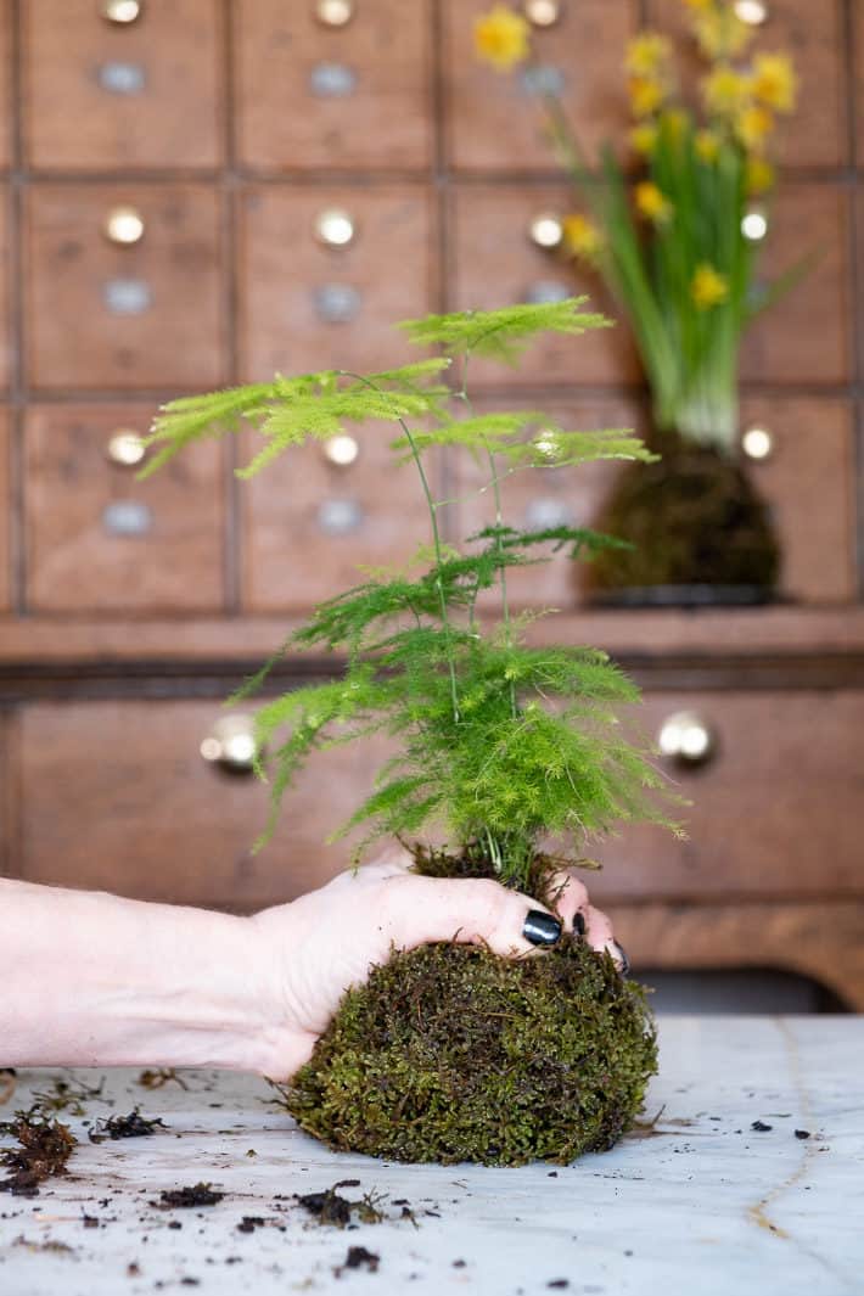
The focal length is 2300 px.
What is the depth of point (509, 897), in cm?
84.9
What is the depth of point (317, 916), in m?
0.878
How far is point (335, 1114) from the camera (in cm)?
85.1
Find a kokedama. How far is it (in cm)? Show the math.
Position in the image: (464, 778)
Edge pixels: (413, 324), (503, 1160)
Span in pixels = √((503 - 413)² + (1160 - 324)²) = 841 px
Actual span ≈ 31.5 cm
Distance = focal length · actual span / span in pixels = 2300 · 31.5 / 841 = 86.1 cm
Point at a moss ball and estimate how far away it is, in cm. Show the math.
Position in the image: (481, 1059)
Edge pixels: (292, 1082), (655, 1036)
Span in pixels = √((655 - 292)² + (1082 - 1036)²) = 366 px
Actual span ≈ 13.3 cm
Distance = focal length · actual span / span in pixels = 2300 · 13.3 / 366 = 83.6 cm
